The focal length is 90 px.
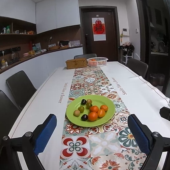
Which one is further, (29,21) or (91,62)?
(29,21)

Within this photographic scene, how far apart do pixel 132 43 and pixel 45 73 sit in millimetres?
2221

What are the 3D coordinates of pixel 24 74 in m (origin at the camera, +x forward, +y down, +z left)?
(1.073, -0.145, 0.818)

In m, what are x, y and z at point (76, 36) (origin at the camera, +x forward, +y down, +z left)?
(2.078, -1.191, 0.222)

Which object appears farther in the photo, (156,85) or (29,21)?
(156,85)

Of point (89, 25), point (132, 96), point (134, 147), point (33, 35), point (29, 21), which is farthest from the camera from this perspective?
point (89, 25)

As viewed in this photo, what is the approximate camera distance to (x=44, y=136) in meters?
0.08

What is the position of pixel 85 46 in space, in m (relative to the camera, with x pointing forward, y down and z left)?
(2.319, -1.008, -0.008)

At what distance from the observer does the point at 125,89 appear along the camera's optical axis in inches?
21.91

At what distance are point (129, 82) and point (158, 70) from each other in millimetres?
2040

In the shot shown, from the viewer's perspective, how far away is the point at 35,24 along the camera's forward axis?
163.7 cm

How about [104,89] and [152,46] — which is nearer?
[104,89]

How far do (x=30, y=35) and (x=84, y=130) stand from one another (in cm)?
226.2

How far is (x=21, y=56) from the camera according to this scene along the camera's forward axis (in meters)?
1.60

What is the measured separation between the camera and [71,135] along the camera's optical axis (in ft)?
1.03

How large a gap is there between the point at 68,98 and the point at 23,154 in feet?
1.67

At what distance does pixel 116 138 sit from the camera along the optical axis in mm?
273

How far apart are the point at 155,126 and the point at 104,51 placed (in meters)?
2.45

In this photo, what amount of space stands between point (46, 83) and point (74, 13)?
5.633ft

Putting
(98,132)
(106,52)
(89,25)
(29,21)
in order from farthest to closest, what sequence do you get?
(106,52) → (89,25) → (29,21) → (98,132)

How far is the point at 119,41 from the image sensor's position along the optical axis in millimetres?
2168

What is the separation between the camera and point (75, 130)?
1.088ft

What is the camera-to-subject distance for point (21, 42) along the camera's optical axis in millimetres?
1585
